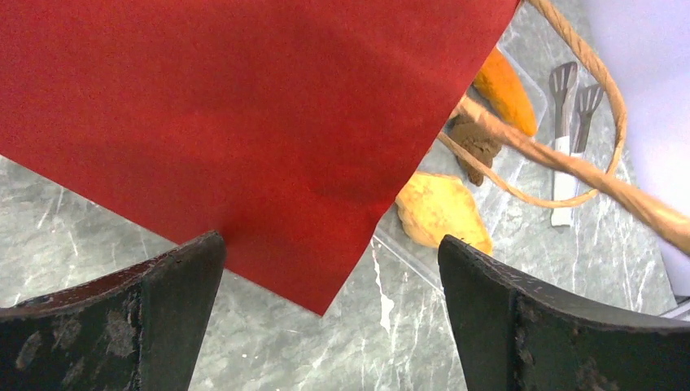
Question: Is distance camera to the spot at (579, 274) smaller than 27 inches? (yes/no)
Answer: Yes

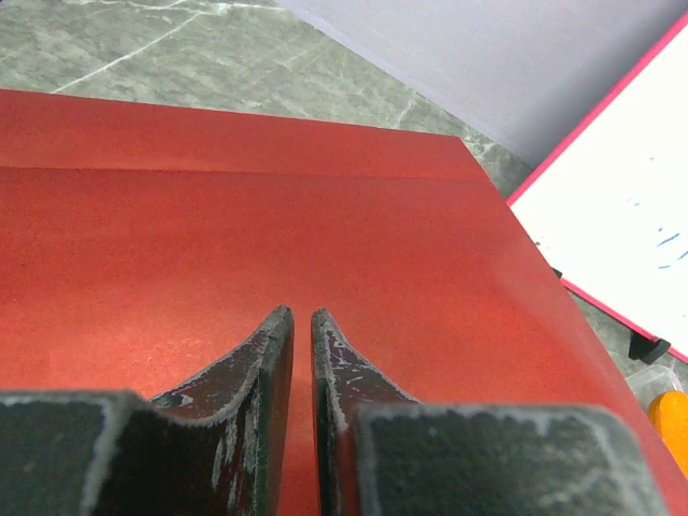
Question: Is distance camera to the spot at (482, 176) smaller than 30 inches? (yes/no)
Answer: Yes

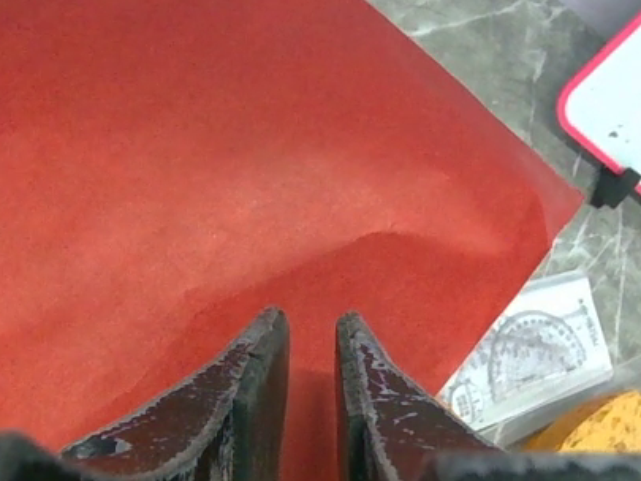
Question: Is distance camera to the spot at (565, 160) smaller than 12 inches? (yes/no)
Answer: No

